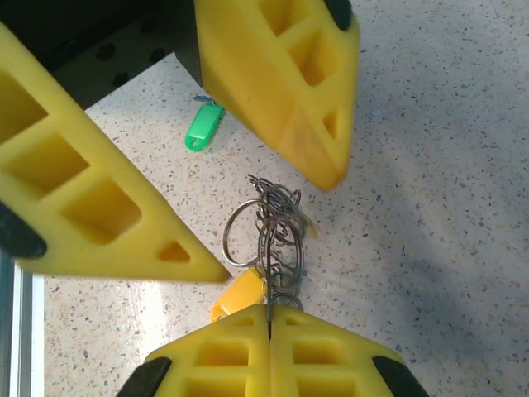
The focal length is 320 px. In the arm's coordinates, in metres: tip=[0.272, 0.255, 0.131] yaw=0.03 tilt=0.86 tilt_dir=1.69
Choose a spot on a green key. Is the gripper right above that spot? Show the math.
Green key: at (202, 125)
Where the gripper would land: (290, 329)
Gap right in the image ~ -0.065 m
Gap up in the image ~ 0.157 m
Image right, in the arm's axes = (cos(yaw), sin(yaw)) = (cos(0.03), sin(0.03)) = (1.000, 0.030)
Image up, in the arm's axes = (-sin(yaw), cos(yaw)) = (-0.030, 1.000)
Move = gap right * image right + gap up * image up = -0.065 * (1.000, 0.030) + 0.157 * (-0.030, 1.000) = (-0.070, 0.155) m
New position = tip + move = (0.272, 0.255) + (-0.070, 0.155) = (0.202, 0.410) m
Distance to move = sqrt((-0.070)**2 + 0.155**2) = 0.170 m
Lined up (within 0.02 m)? 0.170 >= 0.02, so no
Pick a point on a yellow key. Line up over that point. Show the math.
Yellow key: at (240, 294)
Where the gripper would land: (290, 329)
Gap right in the image ~ -0.032 m
Gap up in the image ~ 0.022 m
Image right, in the arm's axes = (cos(yaw), sin(yaw)) = (cos(0.03), sin(0.03)) = (1.000, 0.030)
Image up, in the arm's axes = (-sin(yaw), cos(yaw)) = (-0.030, 1.000)
Move = gap right * image right + gap up * image up = -0.032 * (1.000, 0.030) + 0.022 * (-0.030, 1.000) = (-0.033, 0.021) m
New position = tip + move = (0.272, 0.255) + (-0.033, 0.021) = (0.239, 0.276) m
Distance to move = sqrt((-0.033)**2 + 0.021**2) = 0.039 m
Lined up already (within 0.02 m)? 0.039 >= 0.02, so no
